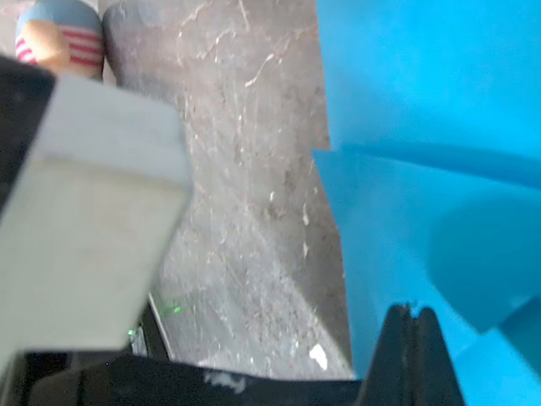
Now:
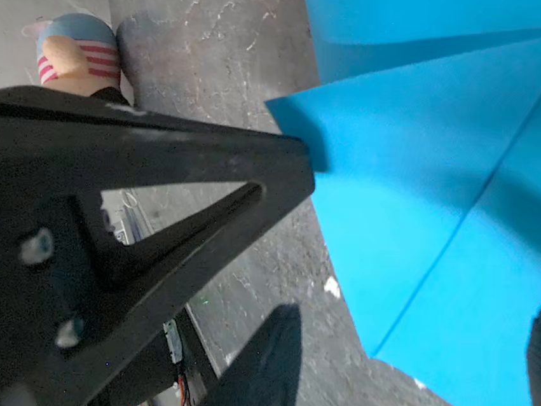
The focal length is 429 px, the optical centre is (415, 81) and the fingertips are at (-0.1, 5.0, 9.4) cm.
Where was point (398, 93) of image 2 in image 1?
[431, 193]
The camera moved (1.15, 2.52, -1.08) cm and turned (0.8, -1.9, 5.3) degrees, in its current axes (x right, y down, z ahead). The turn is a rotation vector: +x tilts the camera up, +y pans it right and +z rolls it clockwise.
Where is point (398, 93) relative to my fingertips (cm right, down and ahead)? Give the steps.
Match in image 1: (431, 193)
Lens distortion: small
With the camera's turn undone = (431, 193) rotated by (-0.8, 1.9, -5.3) degrees = (456, 197)
Disparity in y = 197 − 93 = 104 px
Pixels from centre = 197 − 81 = 116 px
Depth = (focal length × move down − pixels from centre × move ahead) / disparity = (429 × 2.52 − 116 × (-1.08)) / 104 = (1081.08 − (-125.28)) / 104 = 1206.36 / 104 = 11.6 cm
Right of the camera = (x − centre x) × depth / focal length = (398 − 415) × 11.6 / 429 = -0.5 cm
Down from the camera = (y − centre y) × depth / focal length = (93 − 81) × 11.6 / 429 = 0.3 cm
Offset = (right, down, depth) − fingertips = (-0.5, 0.3, 11.6) − (-0.1, 5.0, 9.4) = (-0.4, -4.7, 2.2) cm
Would closing now pinch that exact spot? no
